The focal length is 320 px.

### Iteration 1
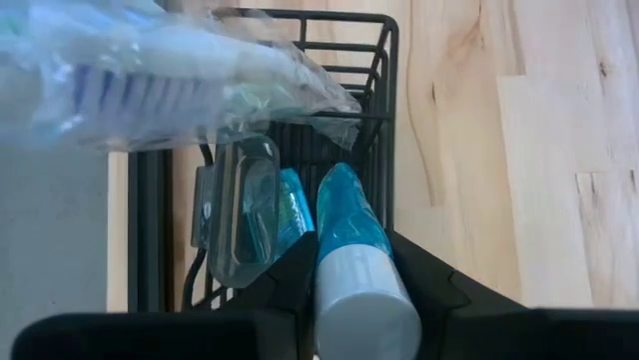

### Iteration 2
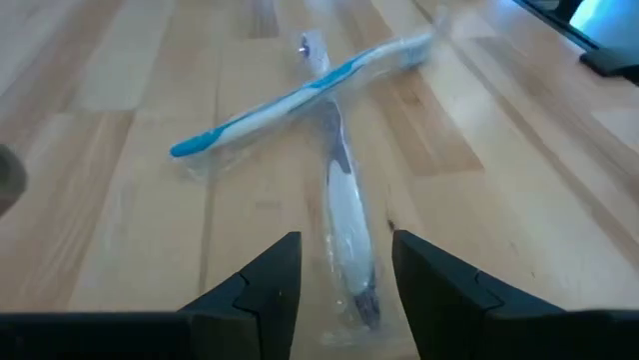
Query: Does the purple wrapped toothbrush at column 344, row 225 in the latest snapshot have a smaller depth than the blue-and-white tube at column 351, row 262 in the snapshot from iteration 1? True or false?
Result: false
